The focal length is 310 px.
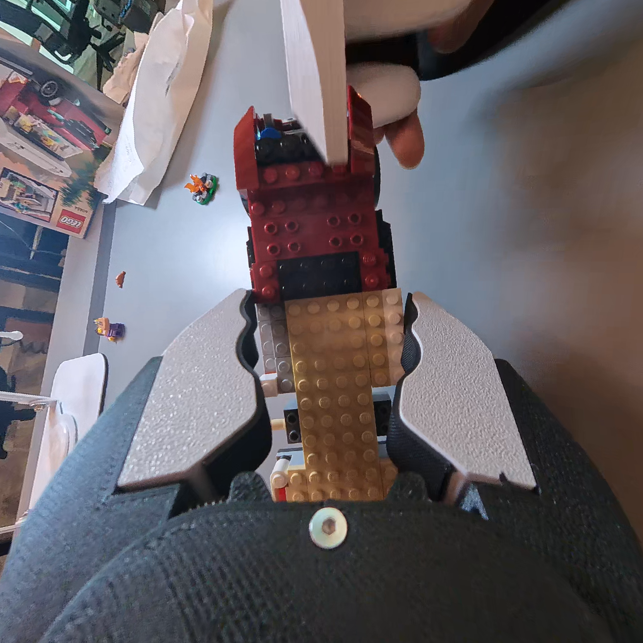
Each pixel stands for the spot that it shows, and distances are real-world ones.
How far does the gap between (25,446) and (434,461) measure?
12.463ft

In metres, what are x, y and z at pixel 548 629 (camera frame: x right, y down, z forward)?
(0.030, 0.040, 0.040)

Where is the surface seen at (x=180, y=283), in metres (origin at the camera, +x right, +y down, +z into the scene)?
(-0.141, -0.039, 0.319)

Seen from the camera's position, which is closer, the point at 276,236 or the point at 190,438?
the point at 190,438

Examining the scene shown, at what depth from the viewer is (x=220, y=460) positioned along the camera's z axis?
66mm

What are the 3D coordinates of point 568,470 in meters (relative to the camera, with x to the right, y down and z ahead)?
(0.050, 0.030, 0.062)

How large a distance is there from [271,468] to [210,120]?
14.25 inches

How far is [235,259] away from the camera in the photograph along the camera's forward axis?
0.897 feet

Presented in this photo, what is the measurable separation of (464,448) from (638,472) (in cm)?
9.8

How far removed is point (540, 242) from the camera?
0.14 m

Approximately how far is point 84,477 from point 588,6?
266mm

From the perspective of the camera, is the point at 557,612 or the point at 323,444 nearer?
the point at 557,612

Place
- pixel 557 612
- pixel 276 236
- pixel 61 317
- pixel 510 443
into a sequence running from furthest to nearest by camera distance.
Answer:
1. pixel 61 317
2. pixel 276 236
3. pixel 510 443
4. pixel 557 612

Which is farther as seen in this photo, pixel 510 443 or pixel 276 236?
pixel 276 236

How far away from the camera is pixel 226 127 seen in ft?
1.06

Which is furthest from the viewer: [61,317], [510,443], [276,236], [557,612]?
[61,317]

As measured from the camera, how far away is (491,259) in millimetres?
151

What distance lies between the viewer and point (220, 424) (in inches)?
2.83

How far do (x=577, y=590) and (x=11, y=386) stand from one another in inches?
99.99

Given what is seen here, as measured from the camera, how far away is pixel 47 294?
214.9cm

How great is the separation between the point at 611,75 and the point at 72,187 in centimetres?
63.2

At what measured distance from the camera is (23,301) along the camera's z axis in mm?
1827

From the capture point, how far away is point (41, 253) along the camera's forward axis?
1793mm
